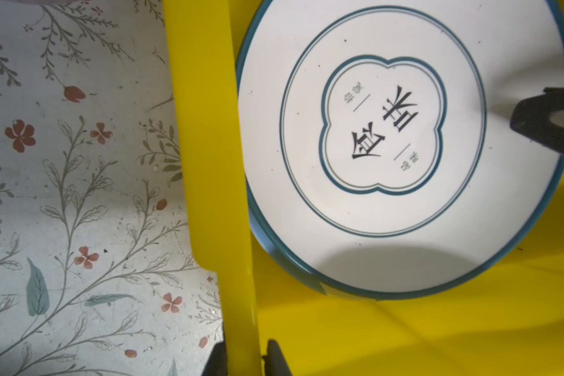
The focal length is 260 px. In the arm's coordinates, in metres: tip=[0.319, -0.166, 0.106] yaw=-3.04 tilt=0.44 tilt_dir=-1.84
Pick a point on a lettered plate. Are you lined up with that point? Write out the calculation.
Lettered plate: pixel (387, 70)
Where the gripper would land: (242, 357)
Error right in the picture ≈ 0.102 m
Error up in the picture ≈ 0.125 m
Picture right, in the arm's axes = (cos(yaw), sin(yaw)) = (cos(-3.04), sin(-3.04)) = (-0.995, -0.101)
Picture up, in the arm's axes = (-sin(yaw), cos(yaw)) = (0.101, -0.995)
Move = error right · picture right + error up · picture up = 0.102 · (-0.995, -0.101) + 0.125 · (0.101, -0.995) = (-0.089, -0.135) m
Target = tip + move = (0.319, -0.166) + (-0.089, -0.135) = (0.230, -0.301) m
Length of the move = √((-0.089)² + (-0.135)²) = 0.162 m
Lined up (within 0.02 m)? 0.162 ≥ 0.02, so no
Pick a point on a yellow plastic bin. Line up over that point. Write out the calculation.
Yellow plastic bin: pixel (403, 368)
Where the gripper would land: (242, 357)
Error right in the picture ≈ 0.079 m
Error up in the picture ≈ -0.023 m
Picture right, in the arm's axes = (cos(yaw), sin(yaw)) = (cos(-3.04), sin(-3.04)) = (-0.995, -0.101)
Picture up, in the arm's axes = (-sin(yaw), cos(yaw)) = (0.101, -0.995)
Move = error right · picture right + error up · picture up = 0.079 · (-0.995, -0.101) + (-0.023) · (0.101, -0.995) = (-0.081, 0.015) m
Target = tip + move = (0.319, -0.166) + (-0.081, 0.015) = (0.238, -0.151) m
Length of the move = √((-0.081)² + 0.015²) = 0.082 m
Already lined up (within 0.02 m)? 0.082 ≥ 0.02, so no
